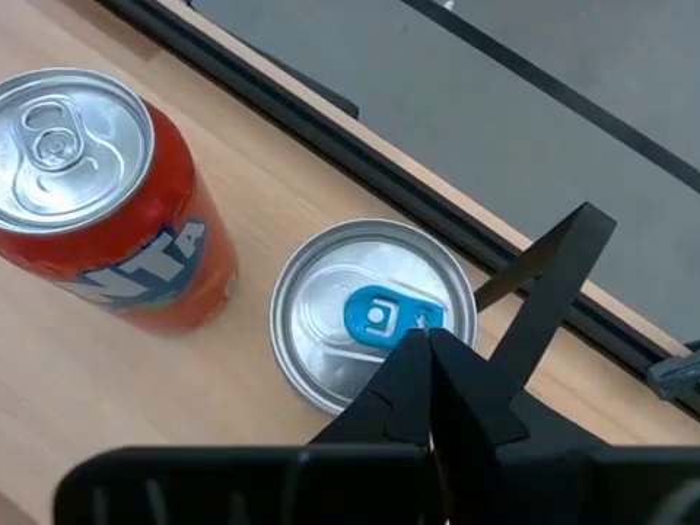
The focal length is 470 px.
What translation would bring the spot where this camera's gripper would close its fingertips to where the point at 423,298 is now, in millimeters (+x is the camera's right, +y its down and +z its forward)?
(0, -10, 15)

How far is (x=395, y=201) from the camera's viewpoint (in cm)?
32.0

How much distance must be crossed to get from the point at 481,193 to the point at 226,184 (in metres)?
1.136

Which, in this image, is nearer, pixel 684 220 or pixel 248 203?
pixel 248 203

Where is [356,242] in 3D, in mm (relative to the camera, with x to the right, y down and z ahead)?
(2, -5, 127)

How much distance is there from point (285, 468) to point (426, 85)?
151.5 cm

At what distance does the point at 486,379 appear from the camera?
76mm

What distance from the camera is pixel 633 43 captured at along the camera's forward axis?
1.576 m

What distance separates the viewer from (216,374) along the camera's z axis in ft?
0.791

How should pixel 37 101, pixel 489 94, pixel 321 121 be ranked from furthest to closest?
pixel 489 94 > pixel 321 121 > pixel 37 101

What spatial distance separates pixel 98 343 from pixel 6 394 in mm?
44

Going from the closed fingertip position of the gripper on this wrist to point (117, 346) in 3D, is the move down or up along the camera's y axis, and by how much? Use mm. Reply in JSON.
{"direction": "down", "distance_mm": 23}

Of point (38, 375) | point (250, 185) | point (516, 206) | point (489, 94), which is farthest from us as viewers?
point (489, 94)

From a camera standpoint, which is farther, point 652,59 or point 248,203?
point 652,59

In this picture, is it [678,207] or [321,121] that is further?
[678,207]

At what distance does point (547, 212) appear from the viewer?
4.290ft

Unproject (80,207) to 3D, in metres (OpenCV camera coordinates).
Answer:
(-0.075, -0.015, 0.137)

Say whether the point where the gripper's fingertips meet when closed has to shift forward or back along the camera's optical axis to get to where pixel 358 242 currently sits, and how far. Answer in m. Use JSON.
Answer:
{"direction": "forward", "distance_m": 0.020}

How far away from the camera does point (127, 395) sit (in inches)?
9.27

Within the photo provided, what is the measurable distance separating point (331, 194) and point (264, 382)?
0.137 metres

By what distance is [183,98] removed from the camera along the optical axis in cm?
34.3

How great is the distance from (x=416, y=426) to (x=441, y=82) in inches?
59.51

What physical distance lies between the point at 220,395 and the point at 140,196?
0.128 meters

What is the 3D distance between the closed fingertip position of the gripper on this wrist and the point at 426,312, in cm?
1.3

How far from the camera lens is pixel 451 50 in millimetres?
1477

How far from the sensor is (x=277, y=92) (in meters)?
0.330

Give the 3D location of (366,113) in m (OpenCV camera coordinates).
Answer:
(0.052, -0.434, 1.372)
